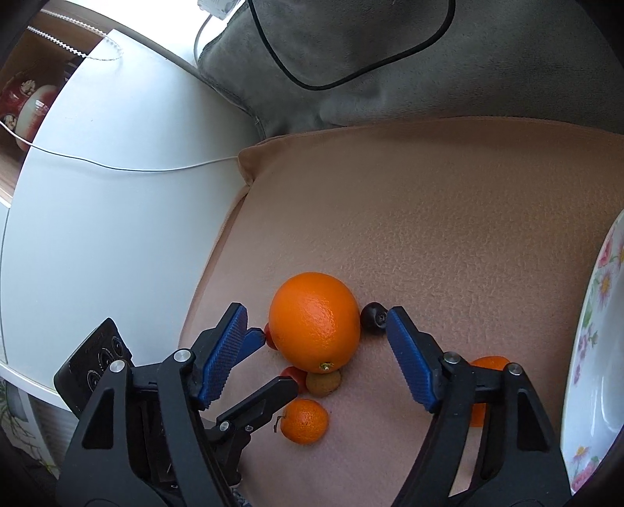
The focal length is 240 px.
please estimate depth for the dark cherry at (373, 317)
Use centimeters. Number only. 15.0
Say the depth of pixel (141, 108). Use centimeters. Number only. 23.8
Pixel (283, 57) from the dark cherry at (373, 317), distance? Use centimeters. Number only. 24.0
